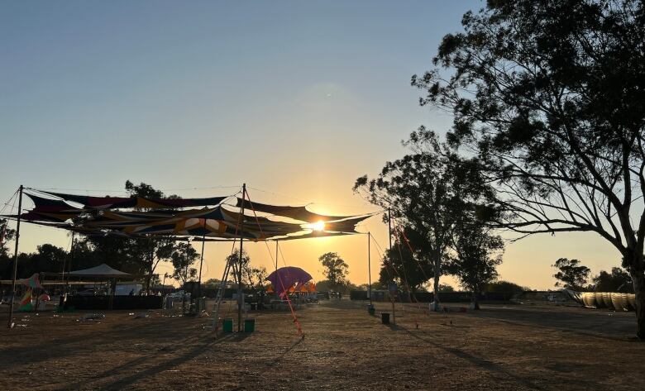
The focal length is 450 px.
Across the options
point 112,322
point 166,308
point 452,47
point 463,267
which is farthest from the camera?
point 463,267

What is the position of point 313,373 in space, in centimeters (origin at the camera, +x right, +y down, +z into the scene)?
(-18, 365, 916)

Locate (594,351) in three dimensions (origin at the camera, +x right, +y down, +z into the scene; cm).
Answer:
(757, 434, 1241)

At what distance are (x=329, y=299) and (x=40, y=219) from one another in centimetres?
5618

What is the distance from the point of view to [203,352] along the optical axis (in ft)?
39.2

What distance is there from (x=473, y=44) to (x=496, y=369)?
12290 mm

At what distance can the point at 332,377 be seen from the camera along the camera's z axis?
8.75 m

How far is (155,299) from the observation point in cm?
3641

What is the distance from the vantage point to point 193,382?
8.19 m

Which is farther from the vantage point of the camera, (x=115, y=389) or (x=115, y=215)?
(x=115, y=215)

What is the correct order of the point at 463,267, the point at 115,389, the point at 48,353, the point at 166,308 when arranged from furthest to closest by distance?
the point at 463,267 > the point at 166,308 > the point at 48,353 > the point at 115,389

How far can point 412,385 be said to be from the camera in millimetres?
8023

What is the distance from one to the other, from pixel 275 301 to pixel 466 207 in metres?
22.0

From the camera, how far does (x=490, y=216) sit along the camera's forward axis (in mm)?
17812

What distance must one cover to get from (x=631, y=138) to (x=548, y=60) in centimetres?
376

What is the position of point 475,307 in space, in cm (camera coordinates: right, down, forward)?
(1331, 968, 3872)

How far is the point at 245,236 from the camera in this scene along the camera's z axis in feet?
82.9

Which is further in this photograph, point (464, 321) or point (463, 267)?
point (463, 267)

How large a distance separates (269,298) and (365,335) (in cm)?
2884

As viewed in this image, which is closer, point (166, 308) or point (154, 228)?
point (154, 228)

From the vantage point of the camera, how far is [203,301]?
3403 cm

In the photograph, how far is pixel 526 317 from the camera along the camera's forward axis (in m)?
29.0

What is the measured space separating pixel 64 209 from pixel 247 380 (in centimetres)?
1485
